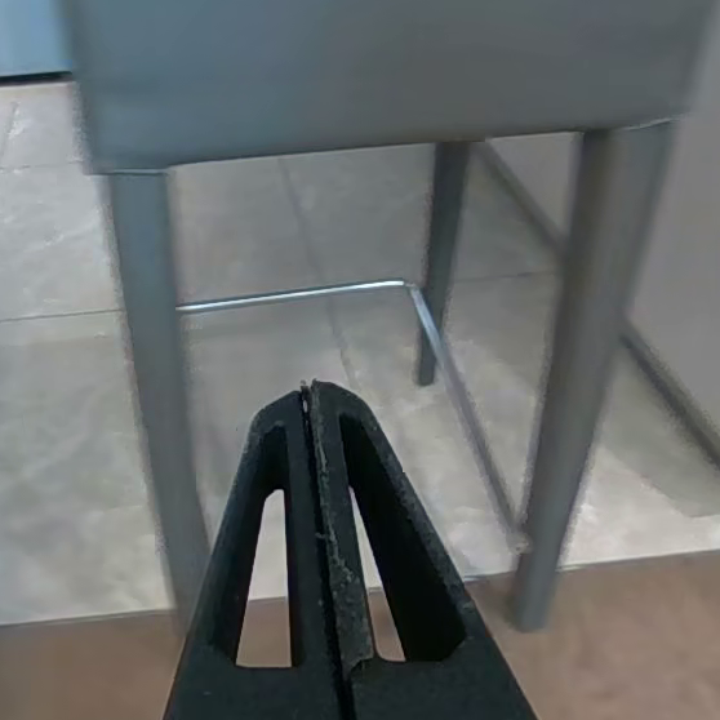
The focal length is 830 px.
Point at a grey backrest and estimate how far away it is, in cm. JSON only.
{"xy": [229, 65], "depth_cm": 49.5}
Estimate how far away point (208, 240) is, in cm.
159.9
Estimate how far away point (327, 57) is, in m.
0.498
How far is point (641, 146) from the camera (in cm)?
56.7
